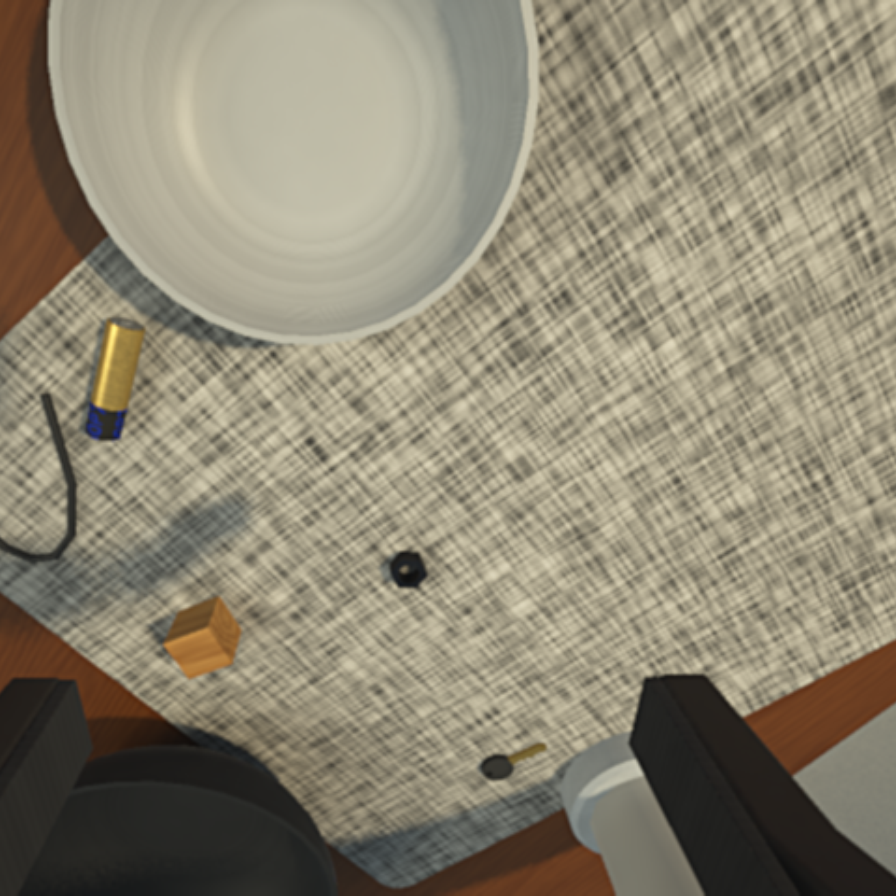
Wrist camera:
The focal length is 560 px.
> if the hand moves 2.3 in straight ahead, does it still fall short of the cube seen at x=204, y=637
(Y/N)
Y
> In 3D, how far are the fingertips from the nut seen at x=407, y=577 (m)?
0.179 m
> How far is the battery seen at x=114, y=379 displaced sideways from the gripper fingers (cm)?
Left by 9.9 cm
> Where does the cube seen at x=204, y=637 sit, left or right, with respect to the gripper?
Left
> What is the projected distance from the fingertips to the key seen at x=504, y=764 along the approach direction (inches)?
6.3 in
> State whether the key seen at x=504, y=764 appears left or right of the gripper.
Right
